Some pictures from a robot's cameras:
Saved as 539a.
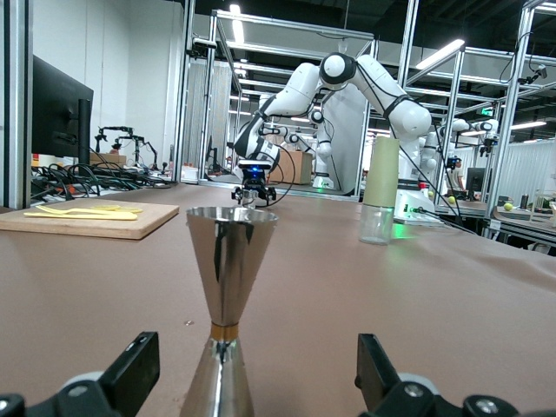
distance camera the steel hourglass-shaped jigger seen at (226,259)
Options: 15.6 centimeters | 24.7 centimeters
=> 15.6 centimeters
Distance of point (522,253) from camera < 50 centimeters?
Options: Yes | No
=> No
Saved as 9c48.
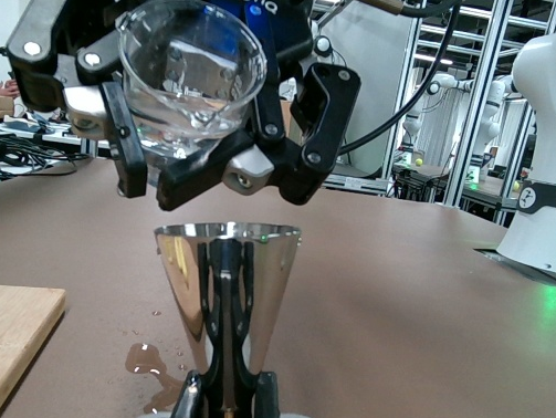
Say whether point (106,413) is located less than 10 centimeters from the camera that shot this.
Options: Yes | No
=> No
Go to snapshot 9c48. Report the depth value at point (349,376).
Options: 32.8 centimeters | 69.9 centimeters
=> 32.8 centimeters
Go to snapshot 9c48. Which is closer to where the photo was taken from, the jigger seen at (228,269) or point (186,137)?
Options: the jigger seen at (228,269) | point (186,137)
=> the jigger seen at (228,269)
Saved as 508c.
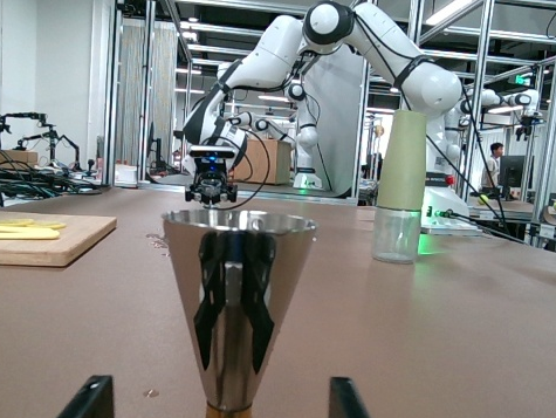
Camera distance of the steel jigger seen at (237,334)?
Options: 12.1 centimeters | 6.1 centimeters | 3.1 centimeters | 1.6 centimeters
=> 12.1 centimeters
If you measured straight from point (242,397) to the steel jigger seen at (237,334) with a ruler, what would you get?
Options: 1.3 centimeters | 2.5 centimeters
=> 2.5 centimeters
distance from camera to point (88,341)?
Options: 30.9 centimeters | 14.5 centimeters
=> 30.9 centimeters
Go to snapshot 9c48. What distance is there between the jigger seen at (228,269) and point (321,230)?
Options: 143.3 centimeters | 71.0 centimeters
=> 71.0 centimeters
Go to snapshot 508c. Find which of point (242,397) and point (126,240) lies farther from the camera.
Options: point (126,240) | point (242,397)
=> point (126,240)
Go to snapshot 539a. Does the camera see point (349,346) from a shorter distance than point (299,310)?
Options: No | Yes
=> Yes
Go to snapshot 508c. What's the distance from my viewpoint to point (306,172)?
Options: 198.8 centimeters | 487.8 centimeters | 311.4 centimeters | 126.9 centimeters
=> 311.4 centimeters
